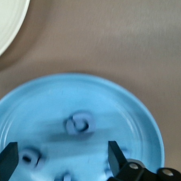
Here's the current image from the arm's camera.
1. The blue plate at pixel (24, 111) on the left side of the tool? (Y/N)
Y
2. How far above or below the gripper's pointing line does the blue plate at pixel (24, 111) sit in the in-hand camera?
1.2 inches up
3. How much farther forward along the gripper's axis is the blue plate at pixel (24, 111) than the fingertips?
0.5 inches
